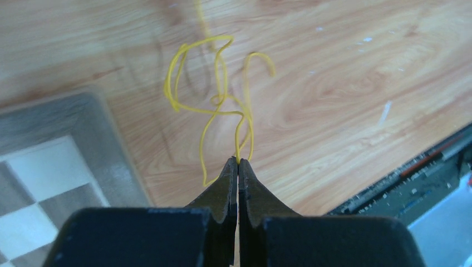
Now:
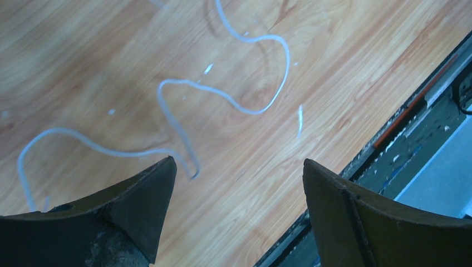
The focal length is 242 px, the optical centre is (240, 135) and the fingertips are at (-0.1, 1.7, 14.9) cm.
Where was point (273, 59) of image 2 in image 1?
[393, 58]
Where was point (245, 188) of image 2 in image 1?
[334, 145]
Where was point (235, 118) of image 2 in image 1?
[362, 83]
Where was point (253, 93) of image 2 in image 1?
[376, 72]
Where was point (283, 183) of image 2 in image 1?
[357, 156]
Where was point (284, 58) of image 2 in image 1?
[397, 62]
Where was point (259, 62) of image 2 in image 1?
[386, 55]
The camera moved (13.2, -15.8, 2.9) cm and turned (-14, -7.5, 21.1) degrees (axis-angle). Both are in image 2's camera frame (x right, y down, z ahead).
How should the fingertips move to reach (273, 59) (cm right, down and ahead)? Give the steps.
In image 1: (393, 58)
Lens distortion: small
Corrected for the turn = (393, 58) rotated by (14, 7.5, -21.1) degrees = (409, -99)
Disparity in y = -99 - 59 = -158 px
Pixels from centre = -99 - 135 = -234 px
Depth = (focal length × move down - pixels from centre × move ahead) / disparity = (242 × (-15.8) - (-234) × 2.9) / (-158) = (-3823.6 - (-678.6)) / (-158) = -3145 / (-158) = 19.9 cm
Right of the camera = (x - centre x) × depth / focal length = (273 - 240) × 19.9 / 242 = 2.7 cm
Down from the camera = (y - centre y) × depth / focal length = (59 - 135) × 19.9 / 242 = -6.2 cm
From the fingertips = (right, down, depth) - fingertips = (2.7, -6.2, 19.9) - (-0.1, 1.7, 14.9) = (2.8, -7.9, 5.0) cm
Between the fingers? no
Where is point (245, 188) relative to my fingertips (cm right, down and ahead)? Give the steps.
In image 1: (334, 145)
Lens distortion: small
Corrected for the turn = (334, 145) rotated by (14, 7.5, -21.1) degrees = (362, 40)
Disparity in y = 40 - 188 = -148 px
Pixels from centre = 40 - 135 = -95 px
Depth = (focal length × move down - pixels from centre × move ahead) / disparity = (242 × (-15.8) - (-95) × 2.9) / (-148) = (-3823.6 - (-275.5)) / (-148) = -3548.1 / (-148) = 24.0 cm
Right of the camera = (x - centre x) × depth / focal length = (245 - 240) × 24.0 / 242 = 0.5 cm
Down from the camera = (y - centre y) × depth / focal length = (188 - 135) × 24.0 / 242 = 5.3 cm
From the fingertips = (right, down, depth) - fingertips = (0.5, 5.3, 24.0) - (-0.1, 1.7, 14.9) = (0.6, 3.6, 9.1) cm
Between the fingers? no
